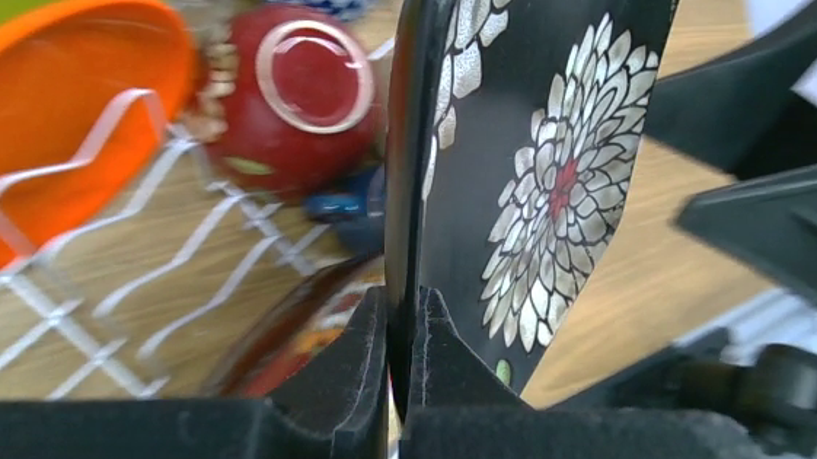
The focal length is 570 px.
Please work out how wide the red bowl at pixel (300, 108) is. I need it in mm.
Something like 86 millimeters.

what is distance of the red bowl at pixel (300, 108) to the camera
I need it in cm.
28.7 centimeters.

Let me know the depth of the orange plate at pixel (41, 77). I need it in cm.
The orange plate at pixel (41, 77) sits about 21.3 centimeters away.

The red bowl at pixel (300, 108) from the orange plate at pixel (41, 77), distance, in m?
They're about 0.110 meters apart.

